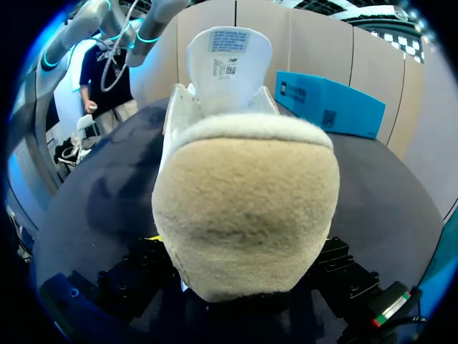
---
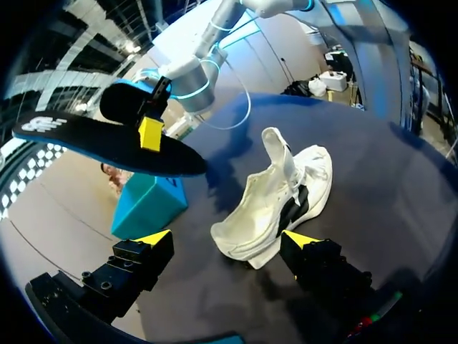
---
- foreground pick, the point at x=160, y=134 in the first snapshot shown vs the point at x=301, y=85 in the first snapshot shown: The point at x=160, y=134 in the first snapshot shown.
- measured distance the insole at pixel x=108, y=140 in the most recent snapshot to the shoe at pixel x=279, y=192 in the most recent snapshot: 21 cm.
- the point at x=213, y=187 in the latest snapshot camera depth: 48 cm.
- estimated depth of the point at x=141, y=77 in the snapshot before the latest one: 137 cm.
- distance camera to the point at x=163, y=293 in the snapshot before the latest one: 9 cm.
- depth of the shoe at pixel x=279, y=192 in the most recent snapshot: 20 cm.
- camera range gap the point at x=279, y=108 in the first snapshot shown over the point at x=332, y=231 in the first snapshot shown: 36 cm.
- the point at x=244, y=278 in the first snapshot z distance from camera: 5 cm.
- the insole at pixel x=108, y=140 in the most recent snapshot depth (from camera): 11 cm.
